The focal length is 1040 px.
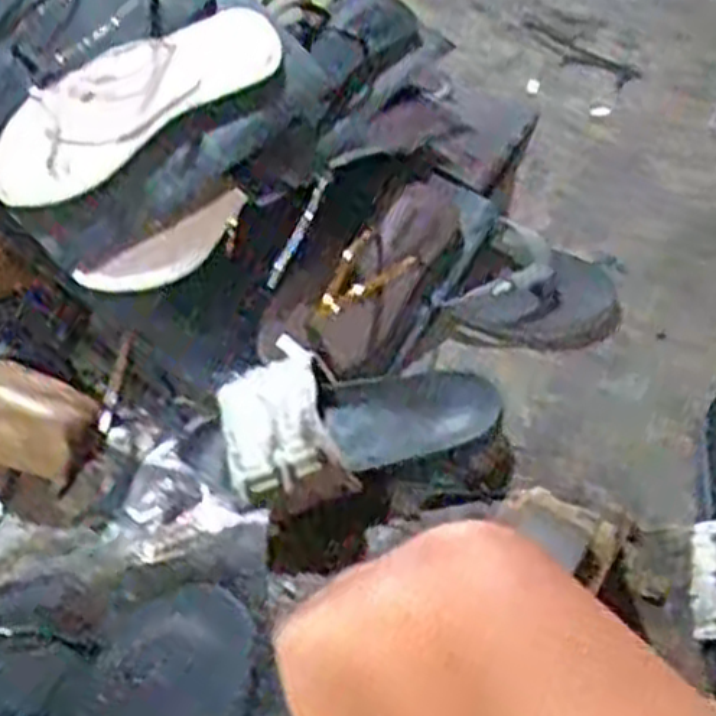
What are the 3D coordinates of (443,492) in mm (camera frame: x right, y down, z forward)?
(63, 99, 770)

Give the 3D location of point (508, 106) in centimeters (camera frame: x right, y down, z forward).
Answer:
(16.7, -27.9, 114.8)

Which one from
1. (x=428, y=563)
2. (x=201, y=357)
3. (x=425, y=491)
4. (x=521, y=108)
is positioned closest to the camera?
(x=428, y=563)

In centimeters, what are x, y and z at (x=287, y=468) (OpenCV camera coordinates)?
(-5.0, 7.8, 74.6)

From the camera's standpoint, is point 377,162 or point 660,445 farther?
point 377,162

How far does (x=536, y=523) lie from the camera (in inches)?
29.12

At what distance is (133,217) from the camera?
0.85m

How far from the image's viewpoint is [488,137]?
1.06 meters

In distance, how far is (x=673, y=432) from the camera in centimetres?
83.5

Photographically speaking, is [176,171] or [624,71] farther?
[624,71]

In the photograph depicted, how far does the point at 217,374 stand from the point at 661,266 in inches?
15.78

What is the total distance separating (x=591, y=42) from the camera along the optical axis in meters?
1.30

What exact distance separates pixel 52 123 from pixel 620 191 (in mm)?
661

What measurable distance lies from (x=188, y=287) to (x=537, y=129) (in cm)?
47.8

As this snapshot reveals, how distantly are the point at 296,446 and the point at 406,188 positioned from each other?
0.28 metres

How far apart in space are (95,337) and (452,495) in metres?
0.32

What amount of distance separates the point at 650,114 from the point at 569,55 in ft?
0.42

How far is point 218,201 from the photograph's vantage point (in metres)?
0.86

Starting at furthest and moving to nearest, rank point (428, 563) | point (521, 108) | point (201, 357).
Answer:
point (521, 108)
point (201, 357)
point (428, 563)

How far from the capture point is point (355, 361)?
84.3cm

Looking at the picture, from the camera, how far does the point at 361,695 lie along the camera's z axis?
0.45 metres

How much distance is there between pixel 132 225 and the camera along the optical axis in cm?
85.3
